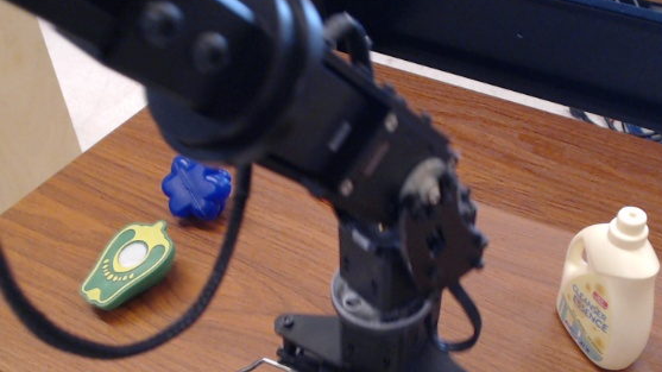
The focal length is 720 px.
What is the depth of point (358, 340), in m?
0.291
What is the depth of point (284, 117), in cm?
16.2
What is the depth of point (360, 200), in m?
0.210
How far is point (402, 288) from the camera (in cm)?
26.3
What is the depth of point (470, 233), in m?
0.256
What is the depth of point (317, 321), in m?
0.327
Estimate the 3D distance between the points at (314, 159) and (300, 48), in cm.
4.2
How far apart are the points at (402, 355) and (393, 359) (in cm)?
0.4
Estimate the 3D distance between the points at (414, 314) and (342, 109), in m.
0.101
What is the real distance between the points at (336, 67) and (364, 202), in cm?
4.2
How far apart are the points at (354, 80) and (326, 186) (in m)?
0.032
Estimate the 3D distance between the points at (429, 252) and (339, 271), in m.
0.053
